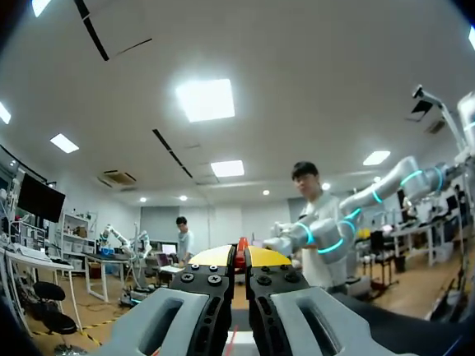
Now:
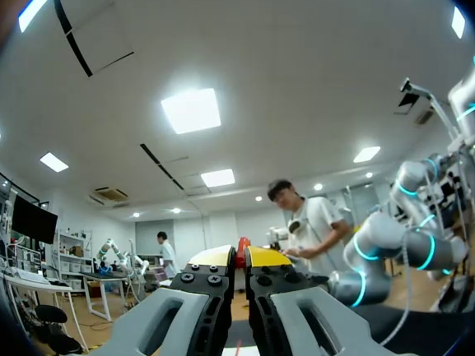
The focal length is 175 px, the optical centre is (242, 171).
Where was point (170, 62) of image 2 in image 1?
[188, 51]
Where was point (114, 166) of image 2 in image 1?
[125, 150]
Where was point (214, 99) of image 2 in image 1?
[229, 90]
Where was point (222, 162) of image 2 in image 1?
[233, 153]
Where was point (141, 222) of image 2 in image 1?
[147, 207]
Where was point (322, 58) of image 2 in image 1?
[339, 58]
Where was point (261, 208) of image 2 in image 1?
[267, 202]
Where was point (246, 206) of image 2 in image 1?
[253, 199]
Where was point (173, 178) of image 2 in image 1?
[183, 165]
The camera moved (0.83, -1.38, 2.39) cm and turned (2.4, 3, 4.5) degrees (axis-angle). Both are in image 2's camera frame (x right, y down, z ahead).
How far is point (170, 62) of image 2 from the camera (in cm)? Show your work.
Same point in image 1: (188, 51)
Lens distortion: too large to triangulate
Depth ~ 125.1 cm
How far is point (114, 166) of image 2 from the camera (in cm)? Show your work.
Same point in image 1: (125, 150)
Lens distortion: too large to triangulate
Depth ~ 241.8 cm
